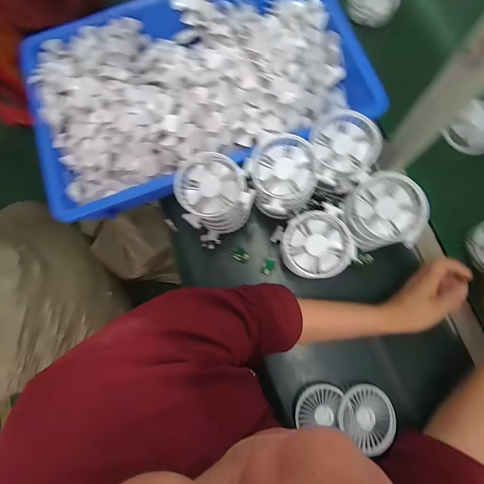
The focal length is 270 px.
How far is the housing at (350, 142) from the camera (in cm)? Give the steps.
Opposite edges: (309, 140), (382, 140)
Physical size ~ 10.5 cm
Size in the image = 382 - 309 = 73 px
Depth = focal length * physical size / size in the image = 270 * 10.5 / 73 = 38.8 cm
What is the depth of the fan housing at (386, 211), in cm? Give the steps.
Opposite edges: (342, 211), (430, 211)
Physical size ~ 12.2 cm
Size in the image = 430 - 342 = 88 px
Depth = focal length * physical size / size in the image = 270 * 12.2 / 88 = 37.4 cm
